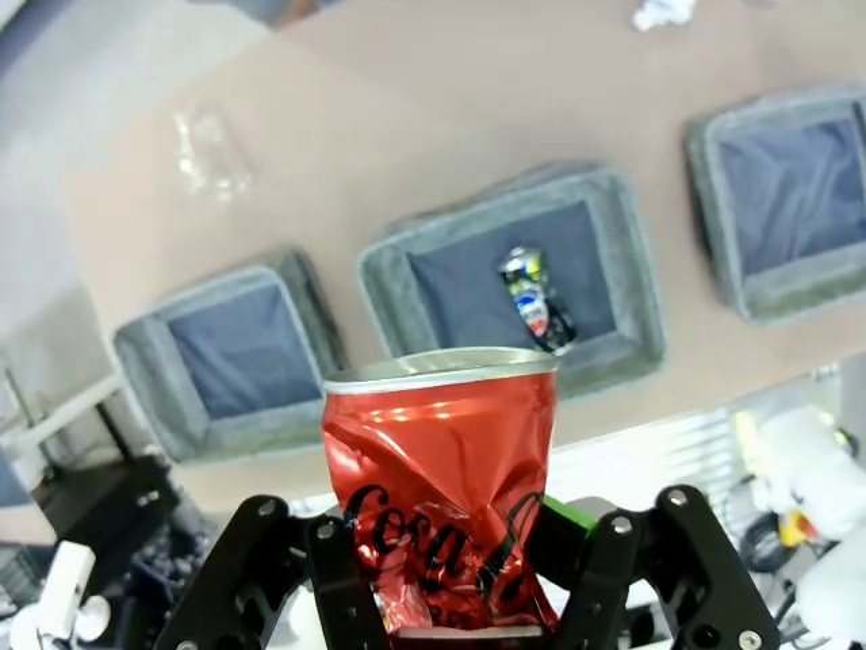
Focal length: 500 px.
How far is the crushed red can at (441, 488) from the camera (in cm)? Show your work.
Real span ≈ 4.6 cm
Opposite edges: (334, 488), (543, 488)
Span in the image = 543 - 334 = 209 px
Distance = focal length * real span / span in the image = 500 * 4.6 / 209 = 11.0 cm
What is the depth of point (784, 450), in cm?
62.0
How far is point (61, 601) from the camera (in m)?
0.253
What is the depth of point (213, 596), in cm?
8.5
